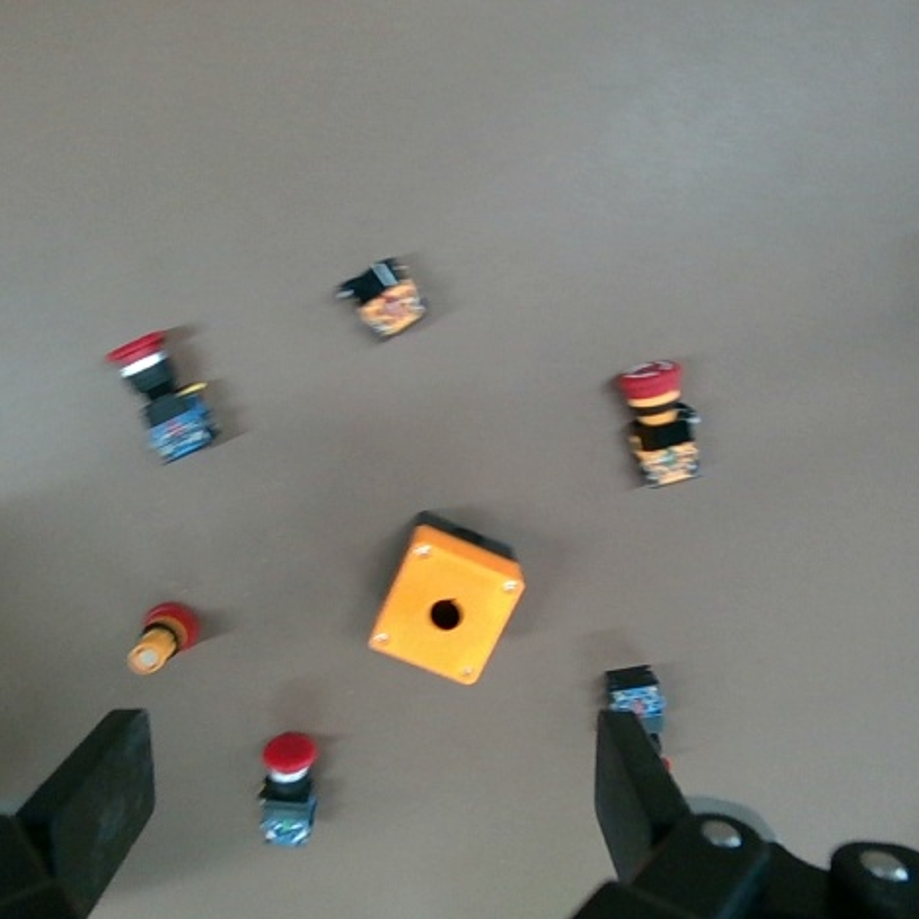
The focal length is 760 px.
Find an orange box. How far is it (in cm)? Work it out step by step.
Location: (456, 591)
Opposite edges: (395, 579), (506, 624)
Span in the image = √((506 − 395)² + (624 − 579)²) = 120 px
Real span ≈ 7.4 cm
Depth = focal length × real span ÷ span in the image = 760 × 7.4 ÷ 120 = 46.9 cm
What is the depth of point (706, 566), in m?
0.528
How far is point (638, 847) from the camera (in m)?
0.121
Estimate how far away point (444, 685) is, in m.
0.556
